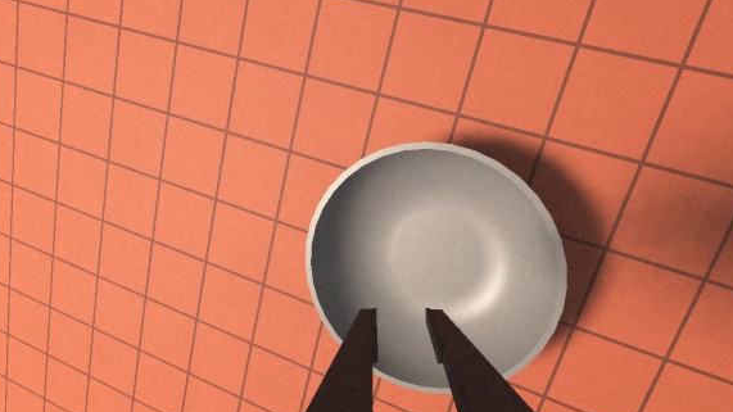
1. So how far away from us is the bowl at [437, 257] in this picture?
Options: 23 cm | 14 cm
23 cm
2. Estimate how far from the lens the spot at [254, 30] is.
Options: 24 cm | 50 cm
24 cm
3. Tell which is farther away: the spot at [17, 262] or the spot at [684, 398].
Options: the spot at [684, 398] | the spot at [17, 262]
the spot at [17, 262]
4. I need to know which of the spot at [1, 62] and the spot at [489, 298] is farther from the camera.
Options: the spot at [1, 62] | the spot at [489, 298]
the spot at [1, 62]
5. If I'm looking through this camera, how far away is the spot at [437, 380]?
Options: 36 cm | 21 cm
21 cm
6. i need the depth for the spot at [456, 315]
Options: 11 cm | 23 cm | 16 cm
23 cm
